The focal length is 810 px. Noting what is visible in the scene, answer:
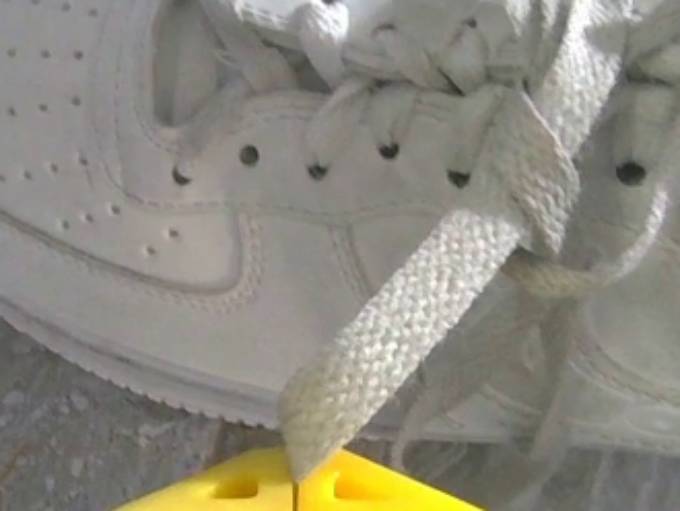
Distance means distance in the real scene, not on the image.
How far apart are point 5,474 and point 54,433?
0.016 m

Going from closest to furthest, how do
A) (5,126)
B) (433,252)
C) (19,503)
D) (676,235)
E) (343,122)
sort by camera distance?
1. (433,252)
2. (676,235)
3. (343,122)
4. (5,126)
5. (19,503)

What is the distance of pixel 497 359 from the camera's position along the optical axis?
0.138 meters

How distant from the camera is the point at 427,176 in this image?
0.426 feet

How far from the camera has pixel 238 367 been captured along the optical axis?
16.1 cm

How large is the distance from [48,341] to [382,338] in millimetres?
127

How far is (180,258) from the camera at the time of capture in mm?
151

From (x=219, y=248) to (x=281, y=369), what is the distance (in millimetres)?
27

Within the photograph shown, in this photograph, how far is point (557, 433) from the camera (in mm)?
148

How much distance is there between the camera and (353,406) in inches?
3.23

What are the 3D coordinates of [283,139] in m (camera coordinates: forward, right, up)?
(0.139, -0.010, 0.020)

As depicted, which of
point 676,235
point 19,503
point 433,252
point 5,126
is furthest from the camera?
point 19,503

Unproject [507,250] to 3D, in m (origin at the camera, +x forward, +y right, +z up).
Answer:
(0.093, 0.019, 0.001)

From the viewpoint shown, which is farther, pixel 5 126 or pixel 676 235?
pixel 5 126

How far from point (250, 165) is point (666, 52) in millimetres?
69

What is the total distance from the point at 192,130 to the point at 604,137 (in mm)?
70

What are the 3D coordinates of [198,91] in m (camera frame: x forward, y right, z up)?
(0.144, -0.026, 0.030)

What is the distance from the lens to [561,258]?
11.5 cm

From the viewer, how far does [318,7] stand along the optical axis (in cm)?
13.5

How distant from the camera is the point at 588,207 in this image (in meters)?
0.114

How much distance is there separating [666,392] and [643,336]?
0.039ft

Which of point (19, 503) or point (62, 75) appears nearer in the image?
point (62, 75)

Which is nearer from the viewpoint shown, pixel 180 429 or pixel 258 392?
pixel 258 392
